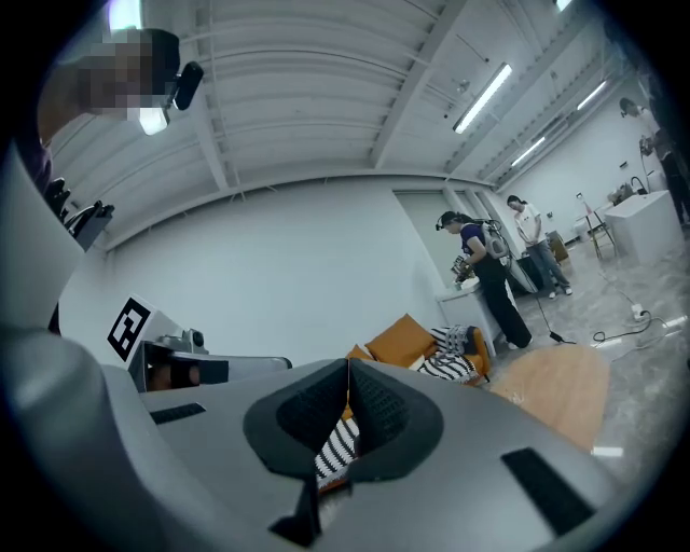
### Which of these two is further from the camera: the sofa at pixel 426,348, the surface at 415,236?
the surface at 415,236

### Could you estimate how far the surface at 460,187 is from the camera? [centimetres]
about 300.9 centimetres

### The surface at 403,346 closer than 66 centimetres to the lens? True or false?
false

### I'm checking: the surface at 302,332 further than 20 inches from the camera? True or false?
true

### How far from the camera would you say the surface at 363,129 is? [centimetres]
about 153.7 centimetres

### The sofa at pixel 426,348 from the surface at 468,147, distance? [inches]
about 136.8 inches

